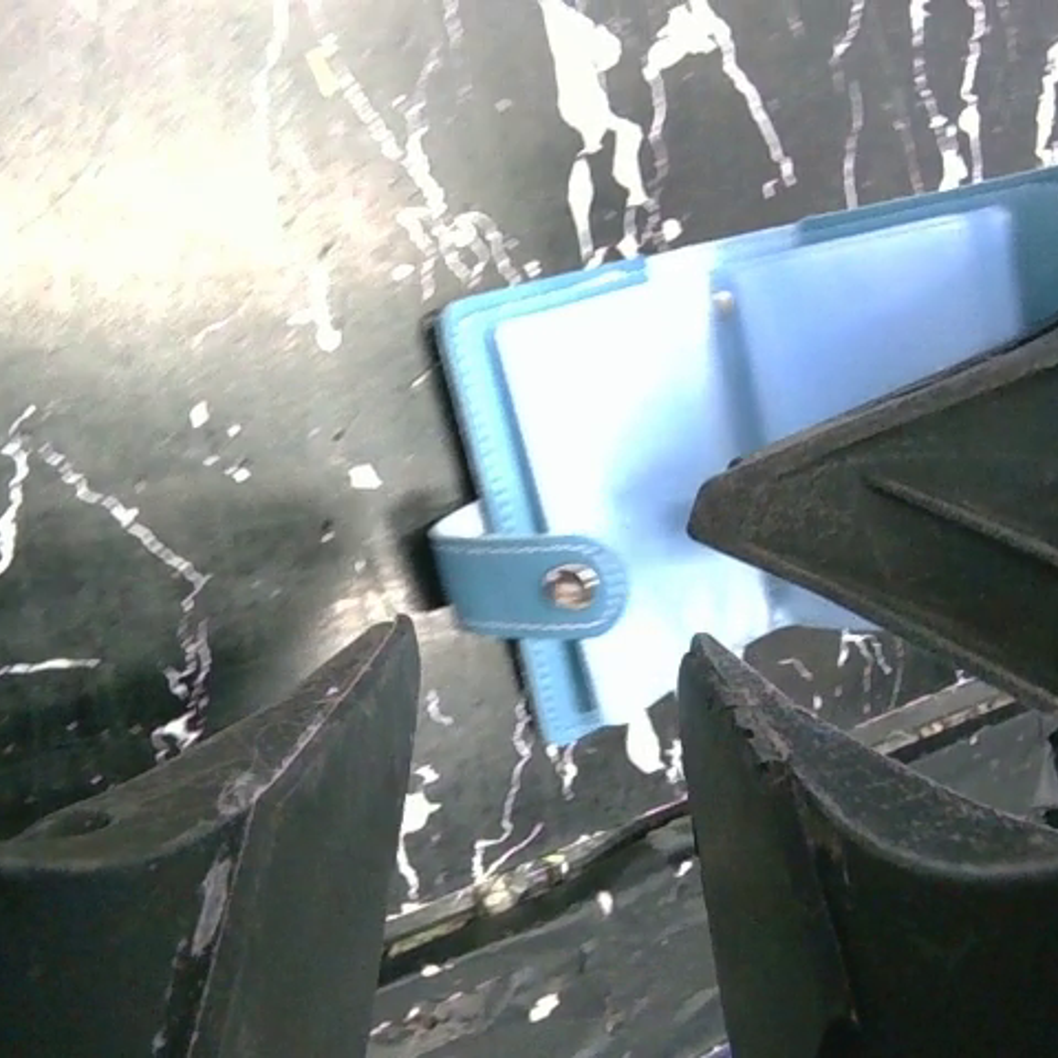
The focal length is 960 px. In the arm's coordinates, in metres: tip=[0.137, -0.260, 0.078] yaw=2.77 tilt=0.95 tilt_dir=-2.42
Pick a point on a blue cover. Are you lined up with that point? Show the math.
Blue cover: pixel (633, 369)
Spot straight below the gripper: (386, 604)
Gap right in the image ≈ 0.055 m
Gap up in the image ≈ 0.052 m
Image right, in the arm's axes = (cos(yaw), sin(yaw)) = (cos(2.77), sin(2.77)) = (-0.932, 0.363)
Image up, in the arm's axes = (-sin(yaw), cos(yaw)) = (-0.363, -0.932)
Move = gap right · image right + gap up · image up = 0.055 · (-0.932, 0.363) + 0.052 · (-0.363, -0.932) = (-0.070, -0.028) m
Target = tip + move = (0.137, -0.260) + (-0.070, -0.028) = (0.067, -0.288) m
Length of the move = √((-0.070)² + (-0.028)²) = 0.075 m
Lined up (within 0.02 m)? 0.075 ≥ 0.02, so no
